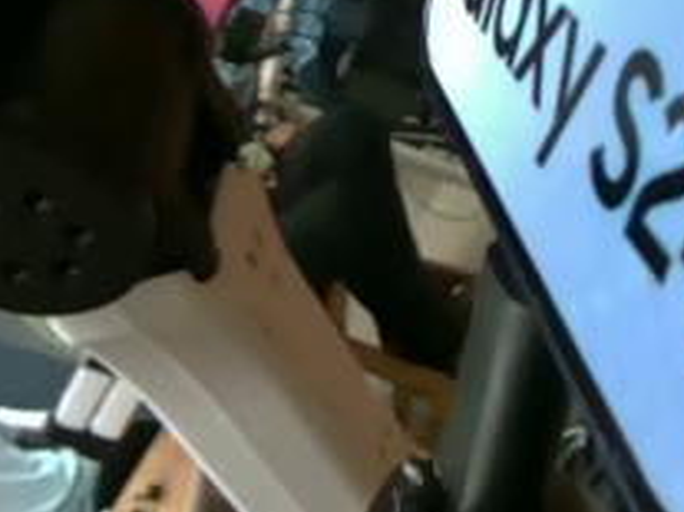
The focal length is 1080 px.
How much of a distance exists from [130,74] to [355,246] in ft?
5.589

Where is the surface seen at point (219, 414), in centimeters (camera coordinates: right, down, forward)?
(-3.6, 4.8, 35.0)

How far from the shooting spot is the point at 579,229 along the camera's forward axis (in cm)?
6.1

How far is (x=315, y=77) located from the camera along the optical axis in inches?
149.93

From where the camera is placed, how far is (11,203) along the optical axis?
10.83 inches

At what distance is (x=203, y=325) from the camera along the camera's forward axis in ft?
1.072

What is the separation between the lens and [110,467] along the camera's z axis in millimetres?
2545

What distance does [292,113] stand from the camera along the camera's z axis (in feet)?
8.214

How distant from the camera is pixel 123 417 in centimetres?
246.4

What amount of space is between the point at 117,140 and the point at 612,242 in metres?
0.232

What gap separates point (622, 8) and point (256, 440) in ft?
1.017

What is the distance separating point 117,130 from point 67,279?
0.042 meters

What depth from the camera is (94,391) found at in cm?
243.3

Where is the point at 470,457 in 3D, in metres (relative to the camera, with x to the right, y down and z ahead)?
(0.009, 0.014, 0.078)

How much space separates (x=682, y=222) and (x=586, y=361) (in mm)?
11

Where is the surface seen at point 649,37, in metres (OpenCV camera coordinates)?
(0.017, -0.012, 0.056)

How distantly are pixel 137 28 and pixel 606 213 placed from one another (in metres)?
0.259

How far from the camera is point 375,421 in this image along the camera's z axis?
38.8 centimetres
